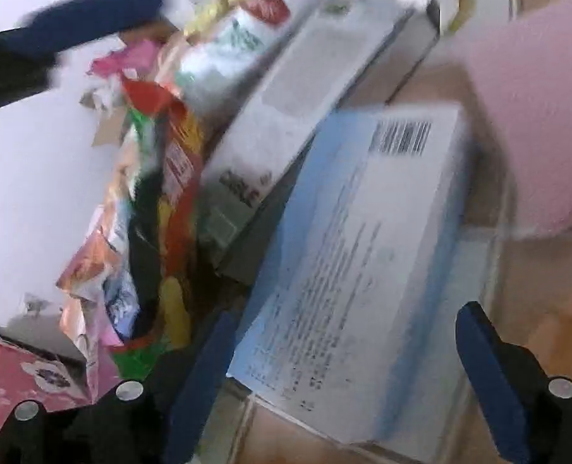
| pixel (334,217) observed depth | 15.1 centimetres |
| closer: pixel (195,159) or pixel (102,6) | pixel (102,6) |
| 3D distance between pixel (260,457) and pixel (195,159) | 15.2 centimetres |
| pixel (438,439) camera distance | 11.7 centimetres |
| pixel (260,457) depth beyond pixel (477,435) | 5.7 centimetres |
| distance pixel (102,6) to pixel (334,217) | 11.5 centimetres |
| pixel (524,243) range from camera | 12.4 centimetres |
